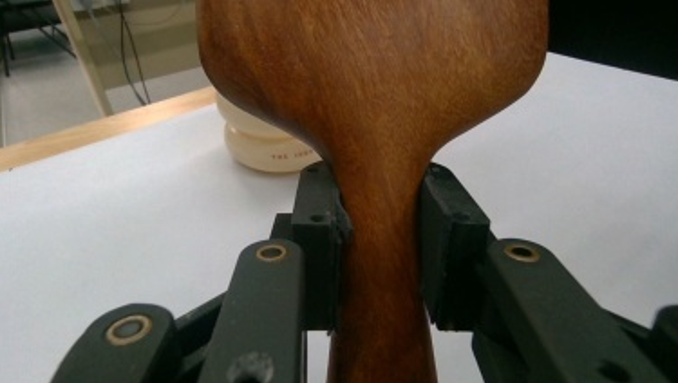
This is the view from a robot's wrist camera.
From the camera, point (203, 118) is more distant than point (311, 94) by 13.0 inches.
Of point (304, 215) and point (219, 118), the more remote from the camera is point (219, 118).
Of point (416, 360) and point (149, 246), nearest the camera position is point (416, 360).
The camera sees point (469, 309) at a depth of 3.0 inches.
